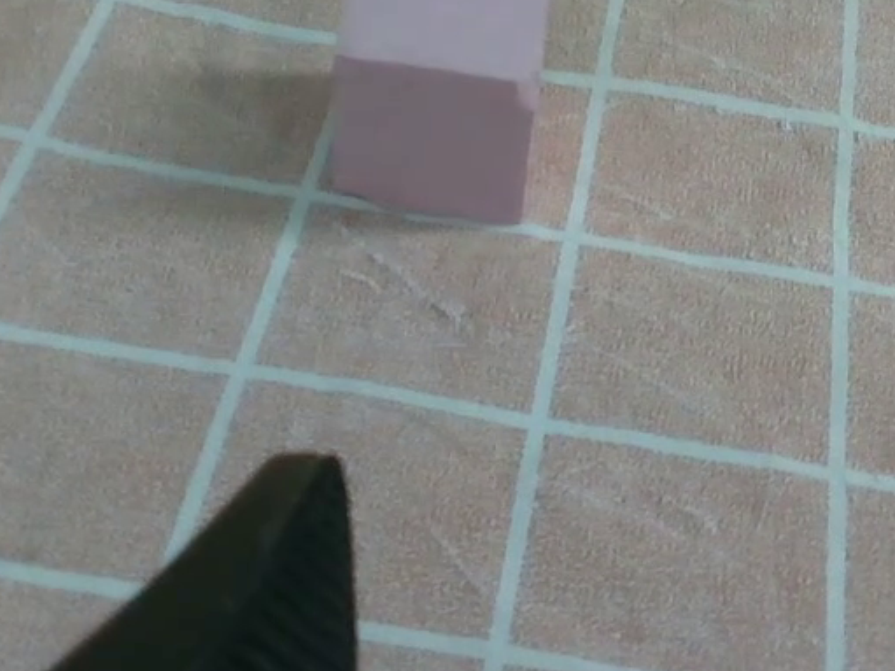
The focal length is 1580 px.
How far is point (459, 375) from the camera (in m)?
0.26
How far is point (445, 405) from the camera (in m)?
0.25
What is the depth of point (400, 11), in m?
0.27
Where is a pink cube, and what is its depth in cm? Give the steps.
Pixel: (443, 27)
Endpoints: (335, 67), (539, 90)
Span in pixels = √((539 − 335)² + (90 − 67)²) = 205 px
Physical span ≈ 3.4 cm
Depth = focal length × physical span ÷ span in pixels = 1580 × 3.4 ÷ 205 = 26.2 cm
